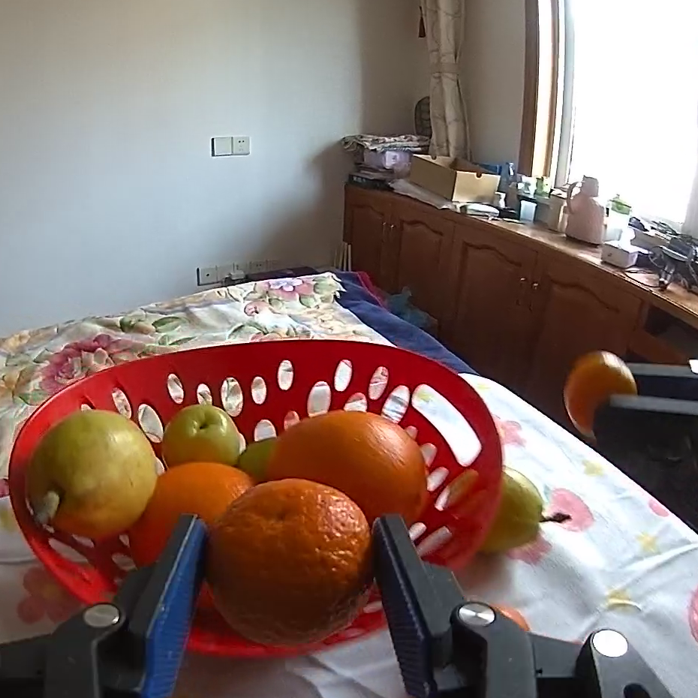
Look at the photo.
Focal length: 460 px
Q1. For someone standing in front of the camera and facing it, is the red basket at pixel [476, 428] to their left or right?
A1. left

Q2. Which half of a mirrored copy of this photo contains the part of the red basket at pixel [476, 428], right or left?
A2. left

